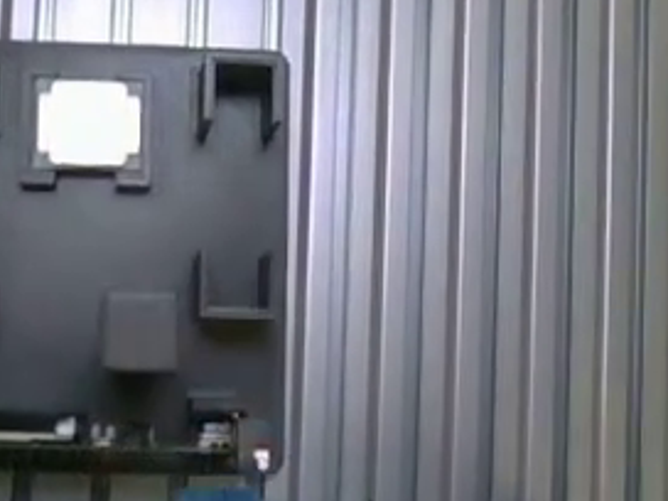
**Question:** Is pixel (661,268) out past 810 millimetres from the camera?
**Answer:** no

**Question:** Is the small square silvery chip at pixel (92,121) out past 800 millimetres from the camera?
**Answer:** no

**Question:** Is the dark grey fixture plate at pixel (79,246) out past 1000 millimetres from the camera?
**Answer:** no

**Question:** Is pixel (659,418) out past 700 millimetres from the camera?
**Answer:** no

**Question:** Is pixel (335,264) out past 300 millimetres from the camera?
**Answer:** yes

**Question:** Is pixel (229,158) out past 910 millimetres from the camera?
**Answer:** no

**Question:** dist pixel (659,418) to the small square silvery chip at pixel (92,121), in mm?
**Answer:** roughly 333 millimetres

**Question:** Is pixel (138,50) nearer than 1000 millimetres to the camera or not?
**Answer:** yes

